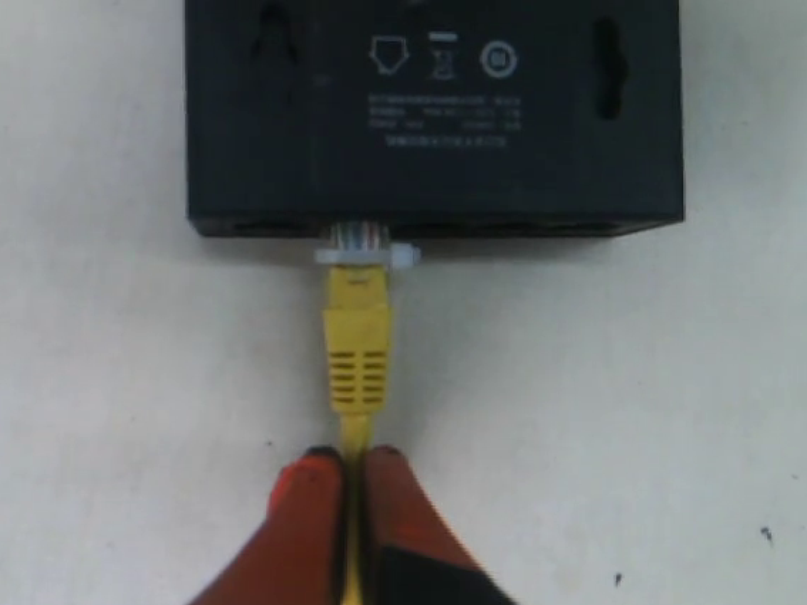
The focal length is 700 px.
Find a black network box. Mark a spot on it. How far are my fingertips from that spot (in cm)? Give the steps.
Where the fingertips would meet: pixel (359, 496), depth ≈ 12.0 cm
Black network box: pixel (426, 117), depth ≈ 11.6 cm
Ahead = object depth - fingertip depth = 11.6 - 12.0 = -0.4 cm
Right of the fingertips ≈ 1.1 cm
Down from the fingertips ≈ -6.4 cm
Total distance = √(ahead² + right² + down²) = √((-0.4)² + 1.1² + (-6.4)²) = 6.5 cm
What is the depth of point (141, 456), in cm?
12.7
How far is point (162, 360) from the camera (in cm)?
12.8
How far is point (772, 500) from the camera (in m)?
0.142
